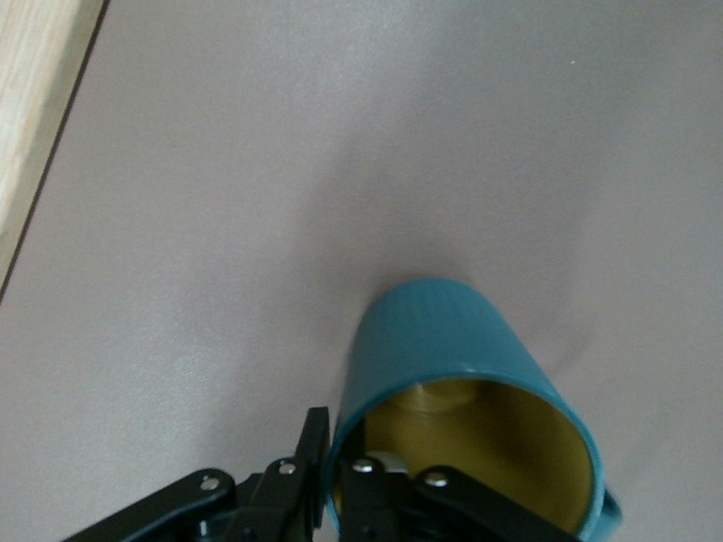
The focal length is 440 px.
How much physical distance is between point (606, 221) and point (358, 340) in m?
0.131

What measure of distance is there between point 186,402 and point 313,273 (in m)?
0.091

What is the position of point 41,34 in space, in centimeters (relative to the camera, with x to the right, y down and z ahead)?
(-11.9, -8.8, 15.9)

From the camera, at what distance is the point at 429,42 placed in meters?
0.185

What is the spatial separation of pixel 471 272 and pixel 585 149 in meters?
0.076

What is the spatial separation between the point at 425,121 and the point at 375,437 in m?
0.141

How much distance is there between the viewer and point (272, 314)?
0.208 metres

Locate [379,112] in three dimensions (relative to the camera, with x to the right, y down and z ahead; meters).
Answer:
(0.006, -0.070, 0.190)

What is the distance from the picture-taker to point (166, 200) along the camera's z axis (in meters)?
0.192

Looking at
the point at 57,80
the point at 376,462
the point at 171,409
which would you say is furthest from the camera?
the point at 171,409

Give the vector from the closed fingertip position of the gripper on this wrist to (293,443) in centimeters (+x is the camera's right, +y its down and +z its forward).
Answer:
(-2.6, 2.8, 6.1)

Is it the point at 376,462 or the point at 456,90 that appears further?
the point at 456,90

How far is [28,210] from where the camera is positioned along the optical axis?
186 mm

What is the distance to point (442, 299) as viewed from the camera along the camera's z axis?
6.99 inches

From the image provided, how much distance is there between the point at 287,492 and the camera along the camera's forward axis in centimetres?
10.6

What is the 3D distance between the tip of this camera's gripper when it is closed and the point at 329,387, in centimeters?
5.5

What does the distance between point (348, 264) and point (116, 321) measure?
0.367ft

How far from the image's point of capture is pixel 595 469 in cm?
13.4

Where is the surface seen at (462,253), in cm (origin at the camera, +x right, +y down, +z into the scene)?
(4.6, -0.9, 20.7)

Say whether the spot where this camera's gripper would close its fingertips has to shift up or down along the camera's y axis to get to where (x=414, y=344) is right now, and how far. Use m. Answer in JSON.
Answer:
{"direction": "up", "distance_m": 0.036}

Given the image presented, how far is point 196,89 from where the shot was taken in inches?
7.20

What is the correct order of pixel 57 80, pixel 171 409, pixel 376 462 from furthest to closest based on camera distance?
pixel 171 409, pixel 57 80, pixel 376 462

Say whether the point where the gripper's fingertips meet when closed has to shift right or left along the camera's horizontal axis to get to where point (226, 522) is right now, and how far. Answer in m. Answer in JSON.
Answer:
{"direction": "left", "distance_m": 0.023}

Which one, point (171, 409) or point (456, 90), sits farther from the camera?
point (171, 409)

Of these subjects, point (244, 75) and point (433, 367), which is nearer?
point (433, 367)

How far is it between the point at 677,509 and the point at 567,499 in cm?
16.7

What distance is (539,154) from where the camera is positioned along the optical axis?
199 millimetres
